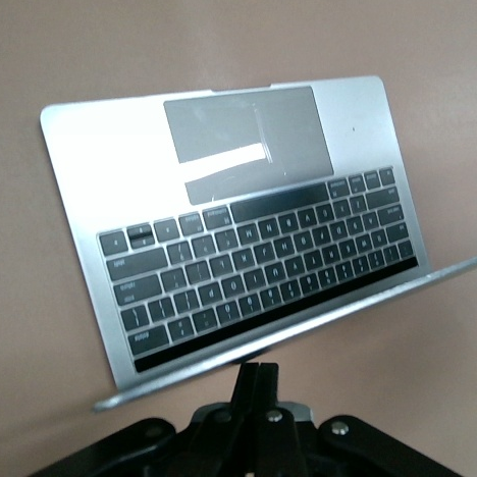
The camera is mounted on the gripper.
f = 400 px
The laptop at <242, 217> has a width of 21.4 centimetres.
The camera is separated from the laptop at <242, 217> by 32.4 centimetres.
